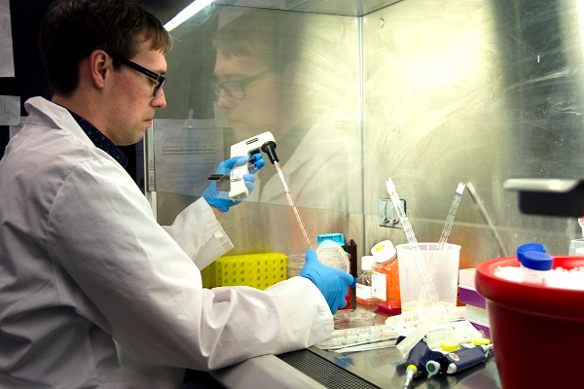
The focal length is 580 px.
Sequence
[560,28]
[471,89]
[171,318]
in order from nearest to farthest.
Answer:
[171,318] < [560,28] < [471,89]

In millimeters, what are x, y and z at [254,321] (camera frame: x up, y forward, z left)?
(-262, 1190, 77)

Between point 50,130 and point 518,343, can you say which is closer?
point 518,343

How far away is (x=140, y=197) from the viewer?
1.17 meters

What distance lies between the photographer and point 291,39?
2.02m

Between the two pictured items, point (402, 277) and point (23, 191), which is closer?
point (23, 191)

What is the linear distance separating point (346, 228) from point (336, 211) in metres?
0.07

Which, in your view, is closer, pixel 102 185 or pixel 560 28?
pixel 102 185

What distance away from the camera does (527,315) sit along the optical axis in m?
0.60

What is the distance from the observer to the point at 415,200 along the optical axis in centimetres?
187

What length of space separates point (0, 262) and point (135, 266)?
1.04ft

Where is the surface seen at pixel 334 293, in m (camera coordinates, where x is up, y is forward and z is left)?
(-0.23, 1.37, -0.10)

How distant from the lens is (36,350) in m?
1.16

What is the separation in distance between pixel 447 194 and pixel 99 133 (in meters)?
1.01

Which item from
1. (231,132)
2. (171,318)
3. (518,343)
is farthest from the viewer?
(231,132)

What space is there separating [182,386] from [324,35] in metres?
1.28

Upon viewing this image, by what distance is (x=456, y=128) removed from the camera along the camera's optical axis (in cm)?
170

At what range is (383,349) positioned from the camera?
1.33 m

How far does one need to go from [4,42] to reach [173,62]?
799 mm

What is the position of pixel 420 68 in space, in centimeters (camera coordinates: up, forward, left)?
(40, 183, -41)

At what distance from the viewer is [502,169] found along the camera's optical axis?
61.2 inches

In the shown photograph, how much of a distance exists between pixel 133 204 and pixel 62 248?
0.50 feet

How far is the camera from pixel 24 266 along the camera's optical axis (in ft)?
3.70
